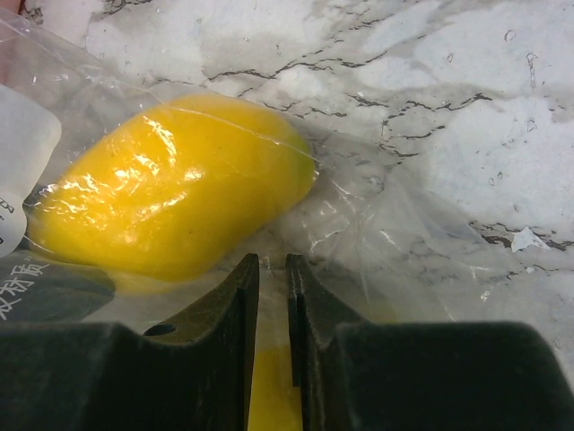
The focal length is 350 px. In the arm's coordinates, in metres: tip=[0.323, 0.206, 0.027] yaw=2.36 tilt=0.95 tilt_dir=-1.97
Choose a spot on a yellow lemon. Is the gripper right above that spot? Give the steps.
Yellow lemon: pixel (202, 168)
Where the gripper would land: (285, 257)
Gap right in the image ≈ -0.010 m
Gap up in the image ≈ 0.036 m
Image right, in the arm's axes = (cos(yaw), sin(yaw)) = (cos(2.36), sin(2.36)) = (-0.710, 0.704)
Image up, in the arm's axes = (-sin(yaw), cos(yaw)) = (-0.704, -0.710)
Move = gap right × image right + gap up × image up = -0.010 × (-0.710, 0.704) + 0.036 × (-0.704, -0.710) = (-0.018, -0.033) m
Goal = tip + move = (0.323, 0.206) + (-0.018, -0.033) = (0.305, 0.173) m
Length of the move = √((-0.018)² + (-0.033)²) = 0.038 m
Lined up (within 0.02 m)? 0.038 ≥ 0.02, so no
